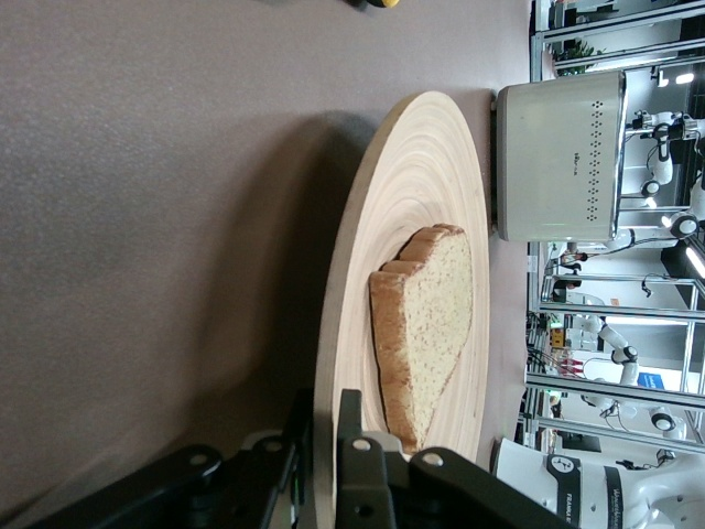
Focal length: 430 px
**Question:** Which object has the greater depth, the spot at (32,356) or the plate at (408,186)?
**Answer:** plate at (408,186)

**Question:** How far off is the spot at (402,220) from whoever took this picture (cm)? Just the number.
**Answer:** 24.9

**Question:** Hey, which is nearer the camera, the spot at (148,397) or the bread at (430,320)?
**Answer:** spot at (148,397)

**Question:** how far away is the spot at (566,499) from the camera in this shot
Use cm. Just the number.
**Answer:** 73.3

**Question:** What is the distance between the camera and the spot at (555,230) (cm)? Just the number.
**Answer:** 66.2

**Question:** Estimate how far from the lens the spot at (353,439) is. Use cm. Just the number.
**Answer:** 12.5

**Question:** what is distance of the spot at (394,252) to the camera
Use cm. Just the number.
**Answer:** 24.8

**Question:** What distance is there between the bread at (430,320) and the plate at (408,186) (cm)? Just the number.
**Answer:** 7.9

